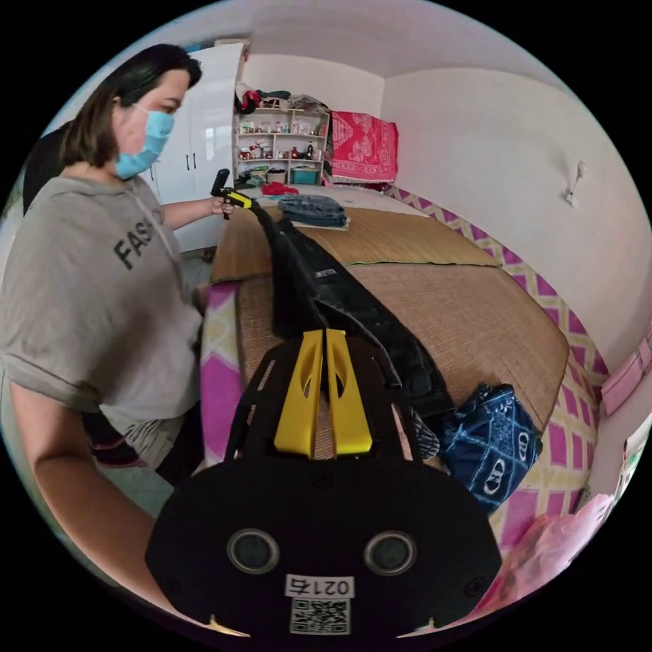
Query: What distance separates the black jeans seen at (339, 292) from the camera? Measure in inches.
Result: approx. 27.5 inches
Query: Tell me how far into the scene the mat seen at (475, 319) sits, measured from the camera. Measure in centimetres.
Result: approx. 77.4 centimetres
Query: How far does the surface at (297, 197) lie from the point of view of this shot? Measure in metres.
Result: approx. 1.065 metres
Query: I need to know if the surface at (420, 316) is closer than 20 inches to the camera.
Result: no
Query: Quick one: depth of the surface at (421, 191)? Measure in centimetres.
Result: approx. 206.6 centimetres
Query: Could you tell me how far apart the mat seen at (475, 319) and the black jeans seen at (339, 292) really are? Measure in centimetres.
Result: approx. 67.6 centimetres
